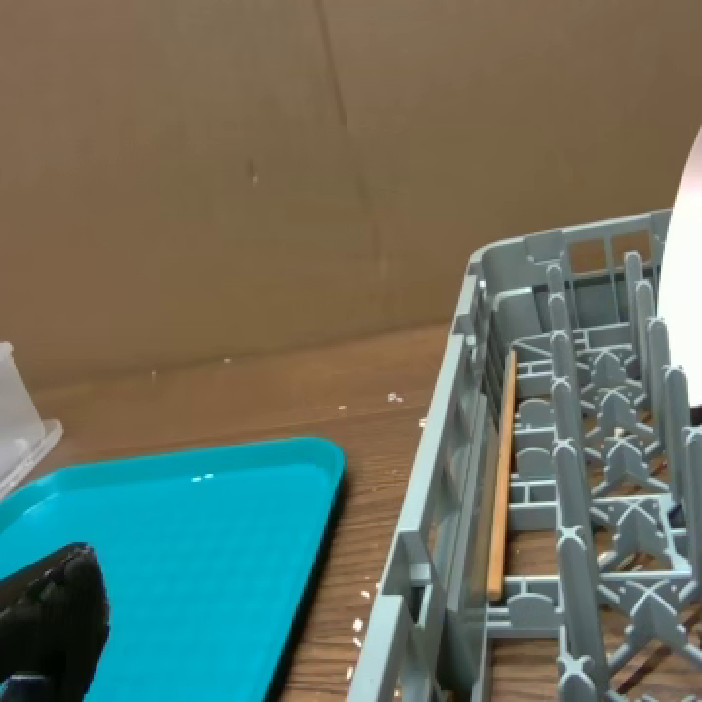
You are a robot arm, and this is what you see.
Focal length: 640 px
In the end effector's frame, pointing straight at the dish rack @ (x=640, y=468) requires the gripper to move down.
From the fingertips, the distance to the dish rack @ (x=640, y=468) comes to 11.3 in.
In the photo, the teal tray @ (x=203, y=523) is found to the left of the gripper.
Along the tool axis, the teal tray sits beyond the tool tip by 10.8 in.
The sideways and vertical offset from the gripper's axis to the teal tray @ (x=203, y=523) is 5.5 in left and 8.7 in down.
